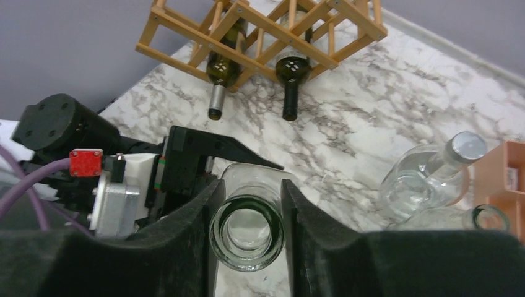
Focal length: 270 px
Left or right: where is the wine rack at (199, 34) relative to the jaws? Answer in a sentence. In this image, the wine rack at (199, 34) sits on the gripper's left.
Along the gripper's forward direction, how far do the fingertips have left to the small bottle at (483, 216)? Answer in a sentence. In the pointing direction, the distance still to close between the jaws and the small bottle at (483, 216) is 2.2 centimeters.
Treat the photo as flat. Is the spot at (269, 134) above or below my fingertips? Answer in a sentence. In the photo, the spot at (269, 134) is above the fingertips.
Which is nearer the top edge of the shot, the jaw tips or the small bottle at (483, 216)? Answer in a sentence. The jaw tips are nearer the top of the shot than the small bottle at (483, 216).
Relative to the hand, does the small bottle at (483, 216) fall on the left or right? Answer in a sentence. The side of the gripper that the small bottle at (483, 216) is on is the right.
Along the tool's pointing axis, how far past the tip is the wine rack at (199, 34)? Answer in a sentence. Depth-wise, along the approach, the wine rack at (199, 34) lies in front of the fingers by 39.6 centimeters.
